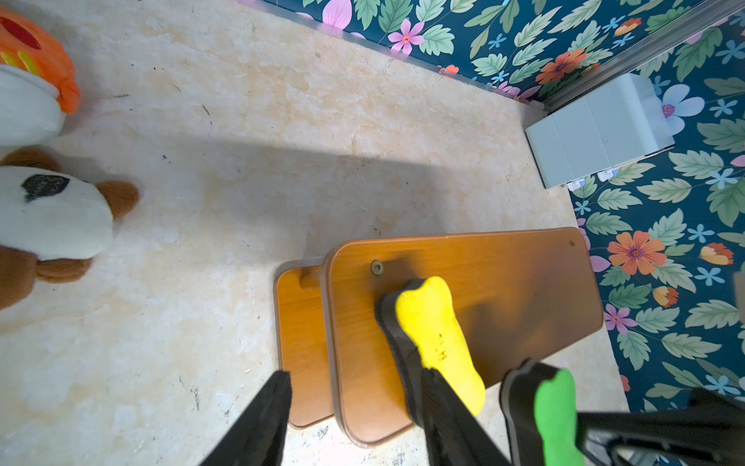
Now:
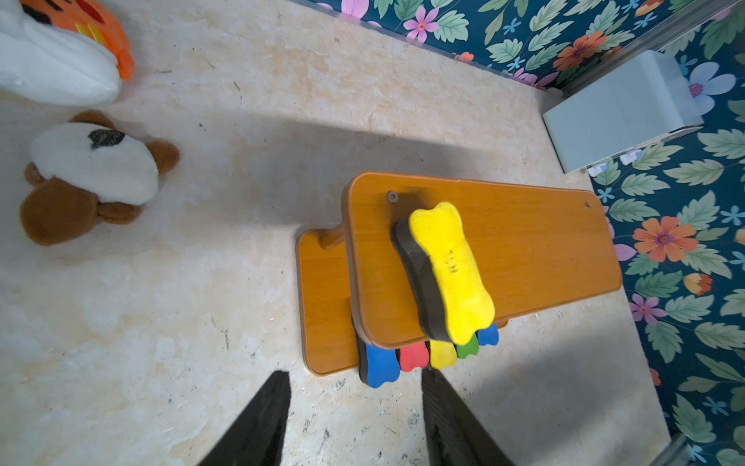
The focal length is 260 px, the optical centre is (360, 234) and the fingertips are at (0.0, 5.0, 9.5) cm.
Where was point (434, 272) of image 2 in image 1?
[422, 365]
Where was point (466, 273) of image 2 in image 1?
[457, 357]
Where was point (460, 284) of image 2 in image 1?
[450, 371]
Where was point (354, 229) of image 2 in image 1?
[335, 313]
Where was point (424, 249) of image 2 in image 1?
[412, 339]
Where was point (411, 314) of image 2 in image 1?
[398, 401]
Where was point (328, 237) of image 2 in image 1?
[310, 276]
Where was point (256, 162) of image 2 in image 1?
[229, 196]
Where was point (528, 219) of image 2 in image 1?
[516, 268]
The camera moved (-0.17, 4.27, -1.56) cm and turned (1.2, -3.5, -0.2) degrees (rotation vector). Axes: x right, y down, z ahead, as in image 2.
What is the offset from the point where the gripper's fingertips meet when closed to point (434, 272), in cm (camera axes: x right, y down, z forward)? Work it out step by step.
Match in image 1: (422, 365)
Lens distortion: small
Corrected for the turn = (422, 365) rotated by (-1.2, 3.5, 0.2) degrees = (439, 374)
Parallax in y = 374 - 272 = 102 px
Pixels from centre = 374 - 234 = 140 px
Depth = (focal length * move down - pixels from centre * move ahead) / parallax = (260 * 4.27 - 140 * (-1.56)) / 102 = (1110.2 - (-218.4)) / 102 = 1328.6 / 102 = 13.0 cm
Right of the camera = (x - centre x) * depth / focal length = (434 - 360) * 13.0 / 260 = 3.7 cm
Down from the camera = (y - centre y) * depth / focal length = (272 - 234) * 13.0 / 260 = 1.9 cm
From the fingertips = (right, down, depth) - fingertips = (3.7, 1.9, 13.0) - (0.0, 5.0, 9.5) = (3.7, -3.1, 3.5) cm
Between the fingers? no
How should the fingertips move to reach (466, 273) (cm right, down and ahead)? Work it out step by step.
Match in image 1: (457, 357)
Lens distortion: small
Corrected for the turn = (457, 357) rotated by (-1.2, 3.5, 0.2) degrees = (476, 367)
Parallax in y = 367 - 273 = 94 px
Pixels from centre = 367 - 234 = 133 px
Depth = (focal length * move down - pixels from centre * move ahead) / parallax = (260 * 4.27 - 133 * (-1.56)) / 94 = (1110.2 - (-207.48)) / 94 = 1317.68 / 94 = 14.0 cm
Right of the camera = (x - centre x) * depth / focal length = (466 - 360) * 14.0 / 260 = 5.7 cm
Down from the camera = (y - centre y) * depth / focal length = (273 - 234) * 14.0 / 260 = 2.1 cm
From the fingertips = (right, down, depth) - fingertips = (5.7, 2.1, 14.0) - (0.0, 5.0, 9.5) = (5.7, -2.9, 4.5) cm
Between the fingers? no
